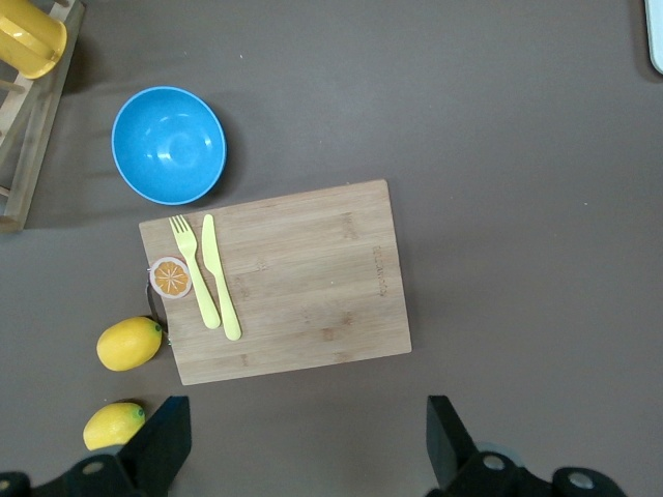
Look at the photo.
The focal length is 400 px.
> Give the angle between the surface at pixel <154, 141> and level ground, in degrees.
28
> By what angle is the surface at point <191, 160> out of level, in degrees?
8
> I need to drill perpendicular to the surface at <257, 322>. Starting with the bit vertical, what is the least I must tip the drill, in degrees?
1
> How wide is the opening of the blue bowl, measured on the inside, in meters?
0.123
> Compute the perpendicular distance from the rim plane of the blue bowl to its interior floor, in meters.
0.039
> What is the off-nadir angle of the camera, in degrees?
10
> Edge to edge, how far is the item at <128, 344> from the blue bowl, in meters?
0.160
